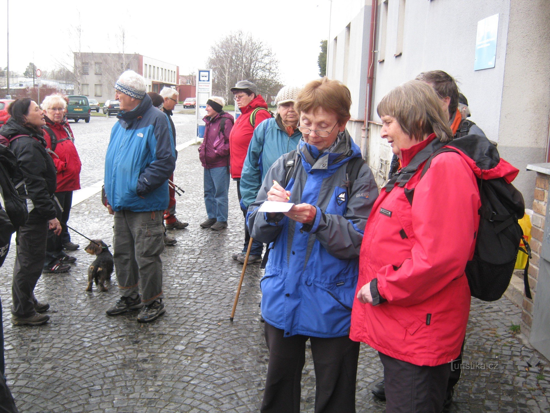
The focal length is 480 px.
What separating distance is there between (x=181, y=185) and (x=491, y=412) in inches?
357

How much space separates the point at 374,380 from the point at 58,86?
2765 inches

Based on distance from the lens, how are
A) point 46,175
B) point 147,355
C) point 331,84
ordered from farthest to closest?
point 46,175, point 147,355, point 331,84

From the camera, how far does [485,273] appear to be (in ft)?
6.82

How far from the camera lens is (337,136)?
241cm

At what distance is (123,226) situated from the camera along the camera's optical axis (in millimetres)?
4324

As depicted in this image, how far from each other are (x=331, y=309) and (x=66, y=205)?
4.63 metres

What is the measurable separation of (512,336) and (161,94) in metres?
5.92

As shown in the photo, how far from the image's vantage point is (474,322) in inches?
167

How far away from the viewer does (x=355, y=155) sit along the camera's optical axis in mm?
2383

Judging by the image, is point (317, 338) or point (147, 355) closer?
point (317, 338)

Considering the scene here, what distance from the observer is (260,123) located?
15.6ft

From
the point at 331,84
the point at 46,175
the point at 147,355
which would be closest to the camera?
the point at 331,84

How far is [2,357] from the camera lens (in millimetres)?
2775

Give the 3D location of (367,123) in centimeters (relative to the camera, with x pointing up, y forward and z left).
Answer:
(228, 1331, -254)

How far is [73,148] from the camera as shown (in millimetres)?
5883

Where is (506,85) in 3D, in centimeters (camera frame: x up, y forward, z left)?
(125, 502, -239)

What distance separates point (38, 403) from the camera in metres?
3.06

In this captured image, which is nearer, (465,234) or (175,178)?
(465,234)

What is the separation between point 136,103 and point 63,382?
2.28 metres

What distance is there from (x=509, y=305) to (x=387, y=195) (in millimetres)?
3213

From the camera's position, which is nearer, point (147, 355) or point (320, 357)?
point (320, 357)

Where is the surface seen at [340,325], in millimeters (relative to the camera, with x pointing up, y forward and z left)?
(-565, 2301, -312)
